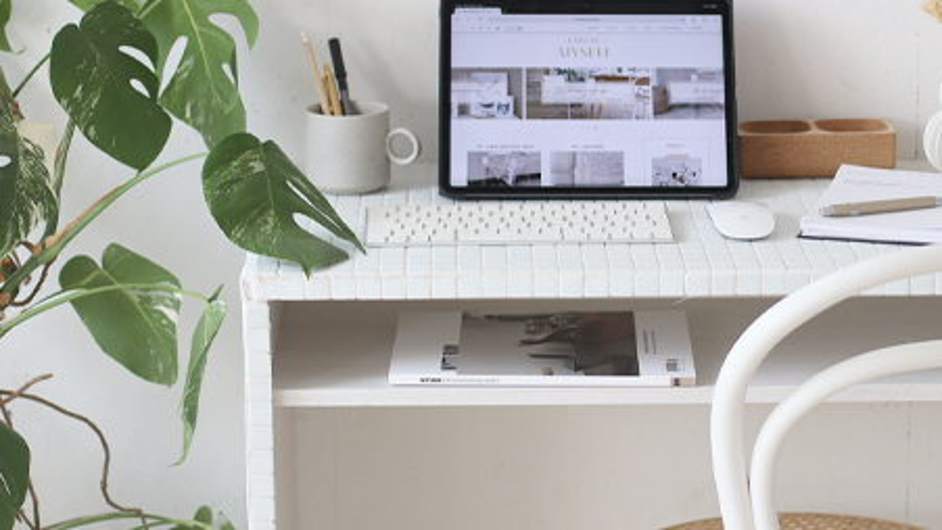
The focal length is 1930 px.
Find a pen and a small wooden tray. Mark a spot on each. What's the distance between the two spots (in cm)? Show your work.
Pen: pixel (882, 207), depth: about 180.0 cm
Small wooden tray: pixel (813, 147), depth: about 195.3 cm
Gap in the image plane: about 8.1 cm
Depth gap = 195.3 - 180.0 = 15.3 cm
Total distance = sqrt(gap in the image plane^2 + depth gap^2) = sqrt(8.1^2 + 15.3^2) = 17.3 cm
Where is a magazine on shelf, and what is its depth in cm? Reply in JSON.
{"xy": [542, 349], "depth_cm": 178.9}
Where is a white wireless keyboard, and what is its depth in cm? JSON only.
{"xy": [516, 224], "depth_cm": 178.7}
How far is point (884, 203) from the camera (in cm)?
180.4
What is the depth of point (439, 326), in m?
1.84
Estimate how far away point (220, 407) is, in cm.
210.9
